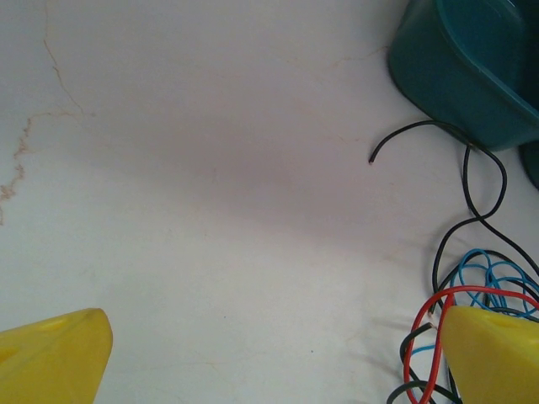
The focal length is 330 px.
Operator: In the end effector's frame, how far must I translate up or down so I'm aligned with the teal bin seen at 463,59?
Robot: up: 6.3 cm
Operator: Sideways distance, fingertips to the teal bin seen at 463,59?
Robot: right: 12.5 cm
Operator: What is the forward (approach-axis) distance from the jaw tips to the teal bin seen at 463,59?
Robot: 16.8 cm
